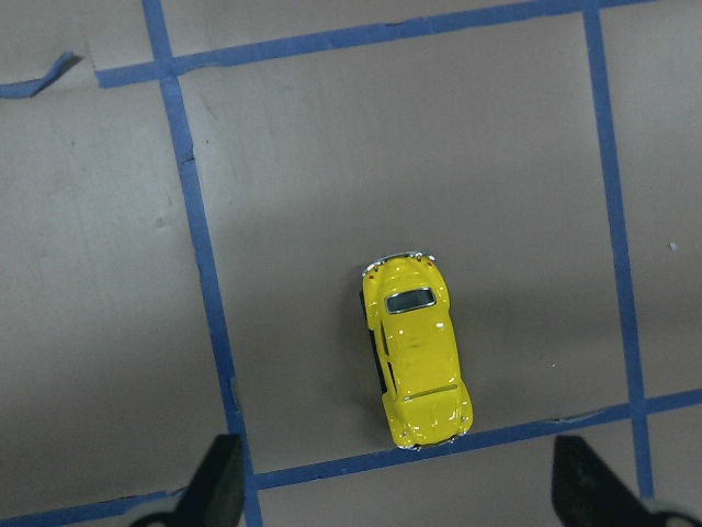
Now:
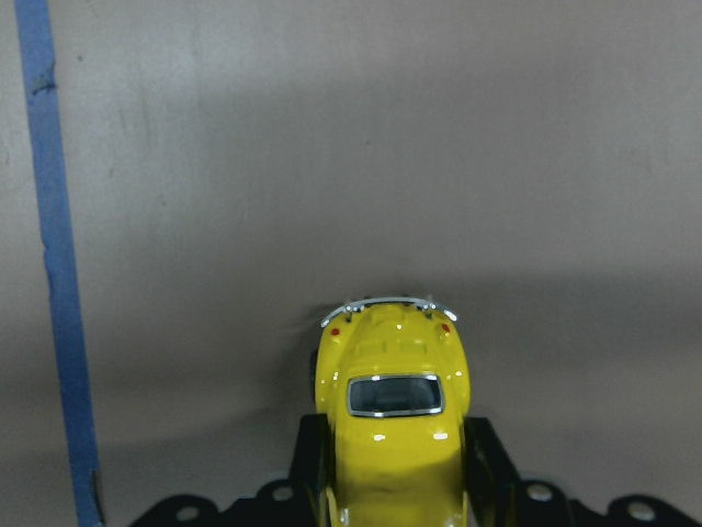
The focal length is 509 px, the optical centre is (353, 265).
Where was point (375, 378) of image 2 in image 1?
[397, 294]
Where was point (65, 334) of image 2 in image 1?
[210, 299]
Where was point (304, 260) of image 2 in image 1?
[344, 241]
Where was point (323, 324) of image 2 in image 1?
[363, 274]
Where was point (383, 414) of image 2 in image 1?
[405, 310]
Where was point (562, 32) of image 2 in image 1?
[471, 101]
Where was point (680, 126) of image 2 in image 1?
[541, 144]
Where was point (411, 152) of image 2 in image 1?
[397, 174]
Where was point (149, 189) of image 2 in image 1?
[253, 210]
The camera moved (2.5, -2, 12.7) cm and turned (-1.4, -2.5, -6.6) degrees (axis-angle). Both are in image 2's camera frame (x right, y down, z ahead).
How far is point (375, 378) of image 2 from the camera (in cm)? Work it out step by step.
Match in image 1: (397, 294)
Lens distortion: small
Without the rotation = (397, 294) rotated by (1.4, 2.5, 6.6) degrees = (416, 288)
Shift in y = 288 - 378 = -90 px
Pixels from centre = 288 - 265 = 23 px
Depth = (focal length * move down - pixels from centre * move ahead) / shift = (509 * (-2) - 23 * 12.7) / (-90) = (-1018 - 292.1) / (-90) = -1310.1 / (-90) = 14.6 cm
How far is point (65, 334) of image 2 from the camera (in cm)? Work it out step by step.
Match in image 1: (210, 299)
Lens distortion: small
Without the rotation = (210, 299) rotated by (1.4, 2.5, 6.6) degrees = (232, 271)
Shift in x = 232 - 65 = 167 px
Pixels from centre = 232 - 353 = -121 px
Depth = (focal length * move right - pixels from centre * move ahead) / shift = (509 * 2.5 - (-121) * 12.7) / 167 = (1272.5 - (-1536.7)) / 167 = 2809.2 / 167 = 16.8 cm
